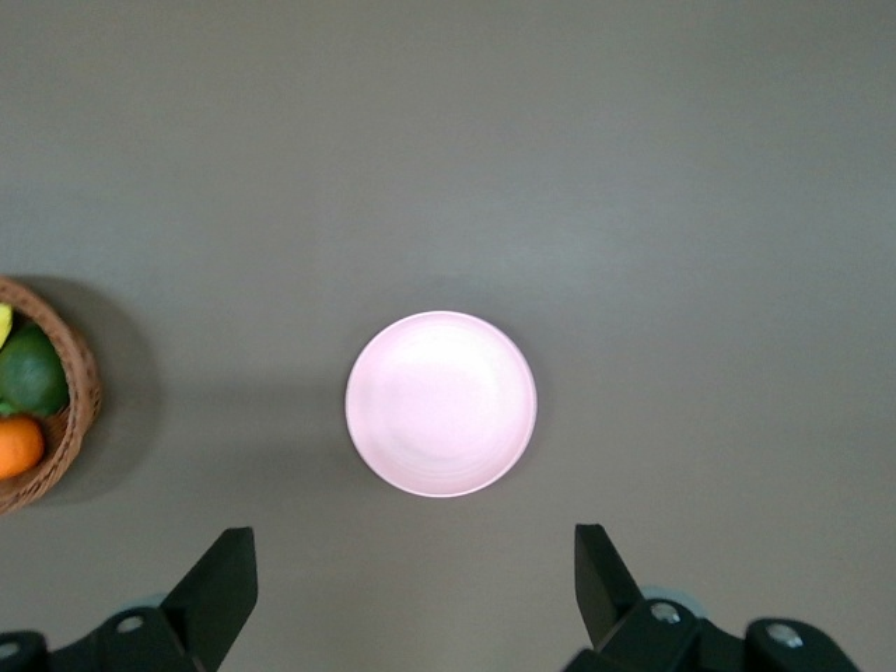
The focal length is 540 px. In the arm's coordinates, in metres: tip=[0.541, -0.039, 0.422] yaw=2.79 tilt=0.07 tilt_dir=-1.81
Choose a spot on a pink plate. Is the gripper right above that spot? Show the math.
Pink plate: at (440, 395)
Spot straight below the gripper: (440, 374)
Offset right in the image ≈ -0.002 m
Offset up in the image ≈ -0.022 m
Image right, in the arm's axes = (cos(yaw), sin(yaw)) = (cos(2.79), sin(2.79)) = (-0.939, 0.344)
Image up, in the arm's axes = (-sin(yaw), cos(yaw)) = (-0.344, -0.939)
Move = offset right × image right + offset up × image up = -0.002 × (-0.939, 0.344) + (-0.022) × (-0.344, -0.939) = (0.009, 0.020) m
New position = tip + move = (0.541, -0.039) + (0.009, 0.020) = (0.550, -0.019) m
Distance to move = √(0.009² + 0.020²) = 0.022 m
Lined up (within 0.02 m)? 0.022 ≥ 0.02, so no
